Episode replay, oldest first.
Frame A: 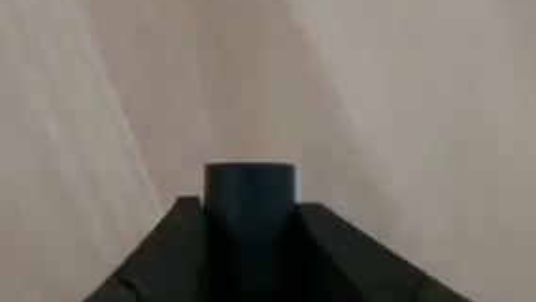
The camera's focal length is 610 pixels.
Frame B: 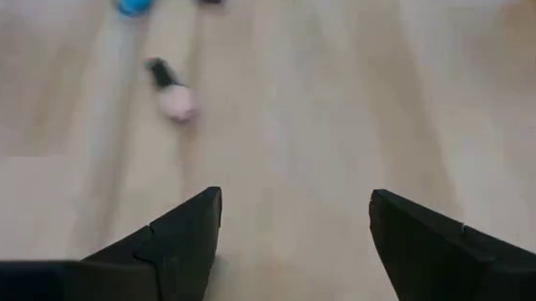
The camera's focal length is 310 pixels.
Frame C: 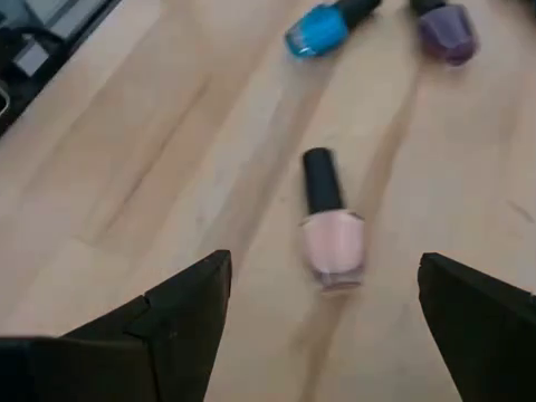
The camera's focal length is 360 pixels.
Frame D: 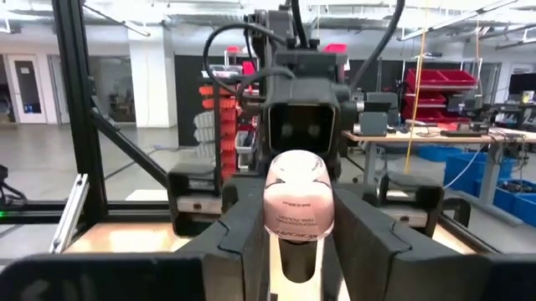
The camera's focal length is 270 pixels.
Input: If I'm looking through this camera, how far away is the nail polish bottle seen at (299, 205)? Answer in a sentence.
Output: The nail polish bottle seen at (299, 205) sits 89 mm from the camera.
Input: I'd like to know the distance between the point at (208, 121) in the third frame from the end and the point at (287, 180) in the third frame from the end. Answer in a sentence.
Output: The estimated distance from the point at (287, 180) in the third frame from the end to the point at (208, 121) in the third frame from the end is 76 mm.
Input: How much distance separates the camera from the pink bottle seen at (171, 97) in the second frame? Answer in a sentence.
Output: The depth at the pink bottle seen at (171, 97) in the second frame is 226 mm.
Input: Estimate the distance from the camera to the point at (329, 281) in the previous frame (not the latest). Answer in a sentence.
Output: The depth of the point at (329, 281) in the previous frame (not the latest) is 140 mm.
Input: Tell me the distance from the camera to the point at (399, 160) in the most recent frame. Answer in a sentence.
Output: The point at (399, 160) in the most recent frame lies at roughly 3383 mm from the camera.
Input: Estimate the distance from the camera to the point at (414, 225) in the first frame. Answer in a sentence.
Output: The point at (414, 225) in the first frame appears at a camera distance of 151 mm.
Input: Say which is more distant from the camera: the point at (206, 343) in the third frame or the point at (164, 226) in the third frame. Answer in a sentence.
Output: Out of the point at (206, 343) in the third frame and the point at (164, 226) in the third frame, the one further from the camera is the point at (164, 226) in the third frame.
